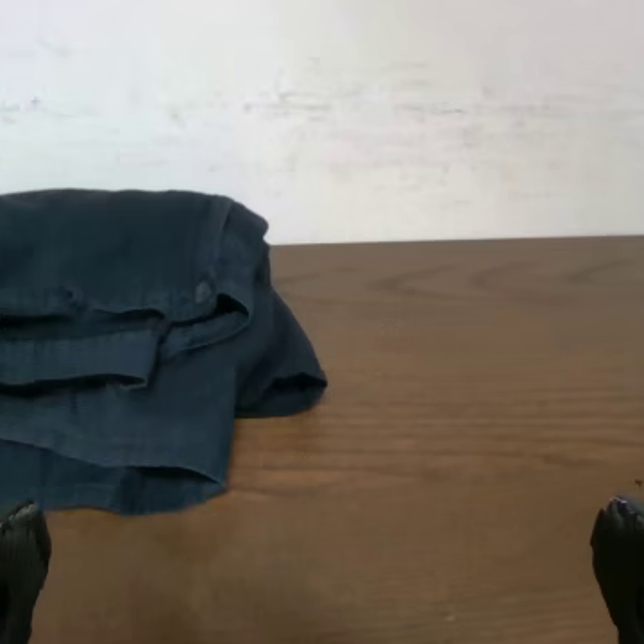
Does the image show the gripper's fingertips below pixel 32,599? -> No.
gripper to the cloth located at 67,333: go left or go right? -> In the photo, the cloth located at 67,333 is found to the left of the gripper.
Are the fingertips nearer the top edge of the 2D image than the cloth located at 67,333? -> No.
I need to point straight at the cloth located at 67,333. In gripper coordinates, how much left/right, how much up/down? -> To line the gripper up with the cloth located at 67,333 in its own frame, it should move 6.4 in left and 3.7 in down.
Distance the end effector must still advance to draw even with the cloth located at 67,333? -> Along the tool axis, the cloth located at 67,333 sits beyond the tool tip by 9.9 in.
